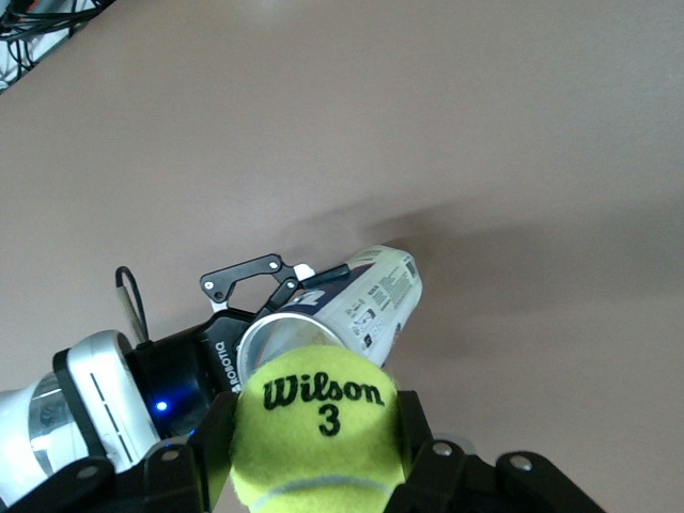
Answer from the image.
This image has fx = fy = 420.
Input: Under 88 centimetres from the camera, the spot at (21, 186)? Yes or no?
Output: yes
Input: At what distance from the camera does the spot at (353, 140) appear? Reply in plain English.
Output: The camera is separated from the spot at (353, 140) by 40.0 centimetres.
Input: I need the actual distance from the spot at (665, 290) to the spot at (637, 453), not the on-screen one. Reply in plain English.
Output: The segment joining the spot at (665, 290) and the spot at (637, 453) has a length of 15.5 centimetres.
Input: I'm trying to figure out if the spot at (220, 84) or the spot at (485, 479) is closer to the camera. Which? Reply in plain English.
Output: In this photo, of the spot at (220, 84) and the spot at (485, 479), the one closer to the camera is the spot at (485, 479).
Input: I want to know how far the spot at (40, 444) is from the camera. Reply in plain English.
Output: The estimated depth of the spot at (40, 444) from the camera is 22.7 centimetres.
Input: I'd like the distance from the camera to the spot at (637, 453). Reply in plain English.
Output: Seen from the camera, the spot at (637, 453) lies at a depth of 36.6 centimetres.
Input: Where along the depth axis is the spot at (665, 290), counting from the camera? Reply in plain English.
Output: The distance between the lens and the spot at (665, 290) is 32.7 centimetres.
